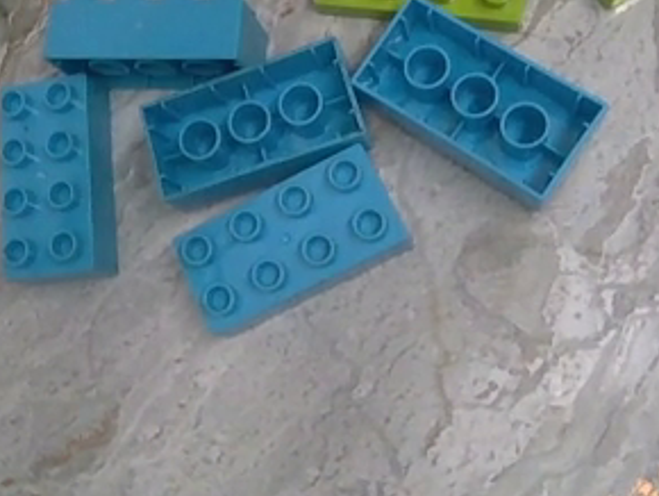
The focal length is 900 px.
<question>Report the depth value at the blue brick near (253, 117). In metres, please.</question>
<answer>0.271m.</answer>
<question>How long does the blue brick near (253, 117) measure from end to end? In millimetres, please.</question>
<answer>64mm.</answer>
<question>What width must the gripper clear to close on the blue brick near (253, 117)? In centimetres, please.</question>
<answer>3.4cm.</answer>
